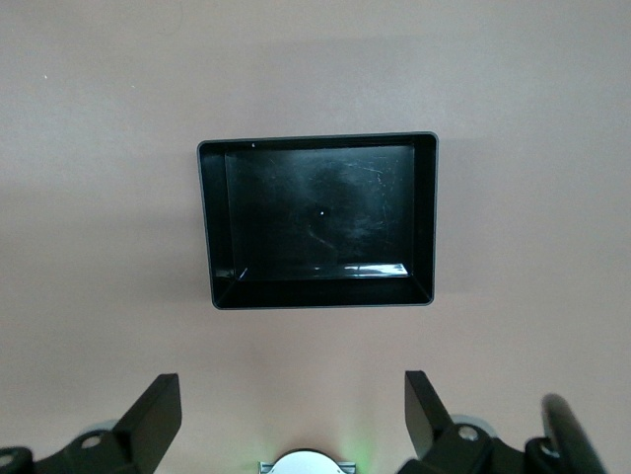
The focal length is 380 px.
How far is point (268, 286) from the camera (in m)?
0.622
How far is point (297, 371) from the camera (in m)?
0.686
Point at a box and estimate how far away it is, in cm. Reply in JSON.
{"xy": [210, 220], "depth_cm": 54.4}
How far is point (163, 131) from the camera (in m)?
0.602
